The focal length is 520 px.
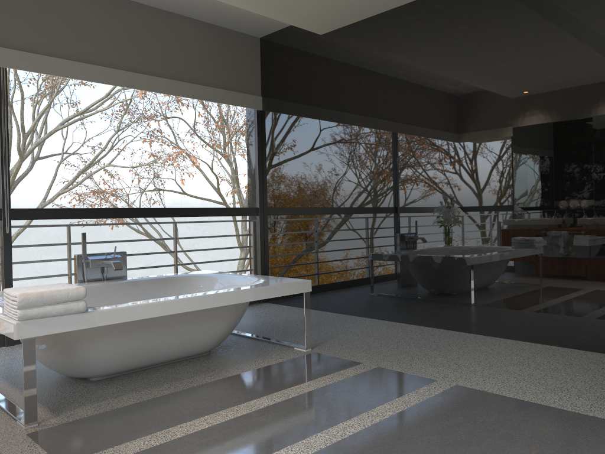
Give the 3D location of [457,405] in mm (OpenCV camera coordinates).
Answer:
(771, 915, 2605)

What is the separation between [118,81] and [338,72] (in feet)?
6.75

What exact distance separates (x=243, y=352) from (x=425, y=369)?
130cm

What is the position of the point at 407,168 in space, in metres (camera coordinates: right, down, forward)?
(0.92, -0.46, 4.56)

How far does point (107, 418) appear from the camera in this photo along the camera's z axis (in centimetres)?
255

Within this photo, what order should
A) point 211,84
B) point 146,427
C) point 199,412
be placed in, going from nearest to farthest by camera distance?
point 146,427 → point 199,412 → point 211,84

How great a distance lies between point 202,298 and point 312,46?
3.23 m

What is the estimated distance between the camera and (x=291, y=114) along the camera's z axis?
18.3 ft

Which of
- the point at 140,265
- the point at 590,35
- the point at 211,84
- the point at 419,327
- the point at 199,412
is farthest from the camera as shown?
the point at 140,265

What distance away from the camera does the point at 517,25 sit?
3.85m

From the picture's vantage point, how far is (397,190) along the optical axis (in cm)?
464

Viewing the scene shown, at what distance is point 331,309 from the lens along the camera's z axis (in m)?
5.24

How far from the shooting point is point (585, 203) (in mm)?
3553

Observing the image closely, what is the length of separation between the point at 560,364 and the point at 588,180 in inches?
48.8

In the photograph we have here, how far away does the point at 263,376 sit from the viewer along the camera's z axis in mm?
3161

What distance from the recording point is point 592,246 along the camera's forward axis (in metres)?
3.53

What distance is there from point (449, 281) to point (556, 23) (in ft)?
6.76

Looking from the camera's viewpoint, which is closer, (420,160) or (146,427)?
(146,427)

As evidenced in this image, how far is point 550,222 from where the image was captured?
372cm

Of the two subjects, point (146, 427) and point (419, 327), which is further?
point (419, 327)

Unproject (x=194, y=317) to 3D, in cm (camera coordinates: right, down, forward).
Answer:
(-69, 61, 335)

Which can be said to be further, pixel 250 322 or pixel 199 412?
pixel 250 322

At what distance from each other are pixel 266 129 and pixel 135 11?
178 centimetres
